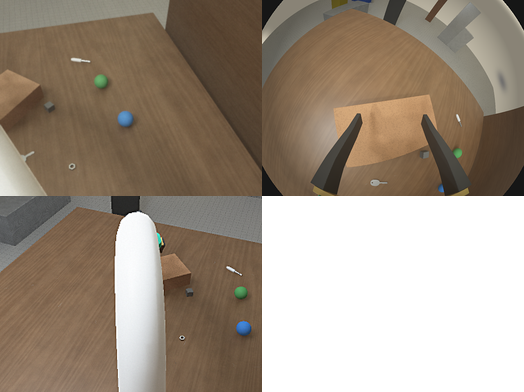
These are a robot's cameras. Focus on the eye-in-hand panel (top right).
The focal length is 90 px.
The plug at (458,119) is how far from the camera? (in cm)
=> Approx. 28.8 centimetres.
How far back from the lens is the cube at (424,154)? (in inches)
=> Approx. 8.0 inches.
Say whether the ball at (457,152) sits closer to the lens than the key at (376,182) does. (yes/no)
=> No.
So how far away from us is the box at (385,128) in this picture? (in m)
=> Approx. 0.164 metres.
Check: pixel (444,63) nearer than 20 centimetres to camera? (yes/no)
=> No.
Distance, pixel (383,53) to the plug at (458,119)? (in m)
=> Approx. 0.367 metres.
